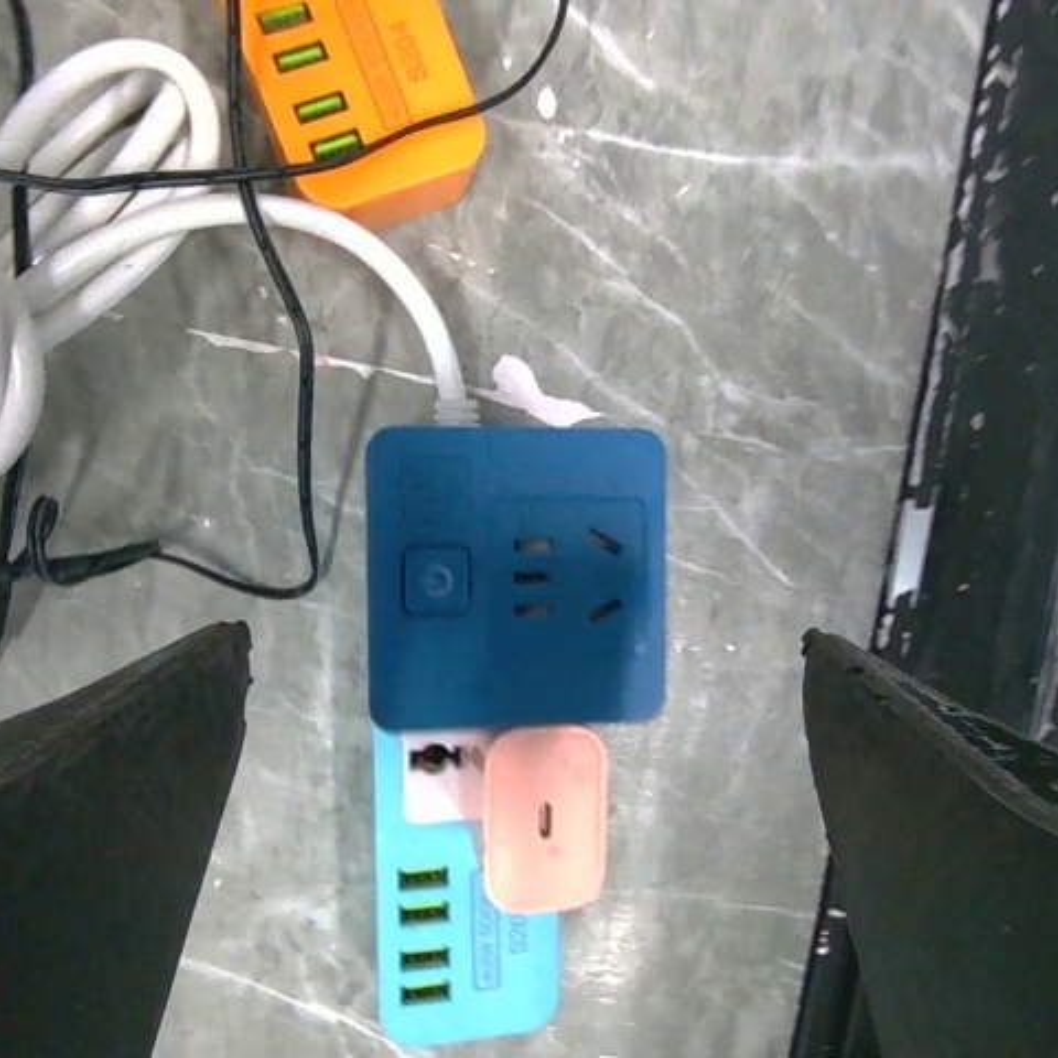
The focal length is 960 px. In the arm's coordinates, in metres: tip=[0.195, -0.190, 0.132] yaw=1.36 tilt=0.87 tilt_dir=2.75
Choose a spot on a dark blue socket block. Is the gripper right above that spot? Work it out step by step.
Dark blue socket block: at (516, 578)
Spot straight below the gripper: (493, 618)
Offset right in the picture ≈ 0.005 m
Offset up in the picture ≈ 0.007 m
Picture right, in the arm's axes = (cos(yaw), sin(yaw)) = (cos(1.36), sin(1.36)) = (0.209, 0.978)
Picture up, in the arm's axes = (-sin(yaw), cos(yaw)) = (-0.978, 0.209)
Move = offset right × picture right + offset up × picture up = 0.005 × (0.209, 0.978) + 0.007 × (-0.978, 0.209) = (-0.006, 0.006) m
Goal = tip + move = (0.195, -0.190) + (-0.006, 0.006) = (0.189, -0.184) m
Length of the move = √((-0.006)² + 0.006²) = 0.008 m
Lined up (within 0.02 m)? 0.008 < 0.02, so yes
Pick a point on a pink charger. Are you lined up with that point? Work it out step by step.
Pink charger: at (545, 818)
Spot straight below the gripper: (493, 618)
Offset right in the picture ≈ 0.014 m
Offset up in the picture ≈ -0.048 m
Picture right, in the arm's axes = (cos(yaw), sin(yaw)) = (cos(1.36), sin(1.36)) = (0.209, 0.978)
Picture up, in the arm's axes = (-sin(yaw), cos(yaw)) = (-0.978, 0.209)
Move = offset right × picture right + offset up × picture up = 0.014 × (0.209, 0.978) + (-0.048) × (-0.978, 0.209) = (0.050, 0.004) m
Goal = tip + move = (0.195, -0.190) + (0.050, 0.004) = (0.245, -0.186) m
Length of the move = √(0.050² + 0.004²) = 0.050 m
Lined up (within 0.02 m)? 0.050 ≥ 0.02, so no
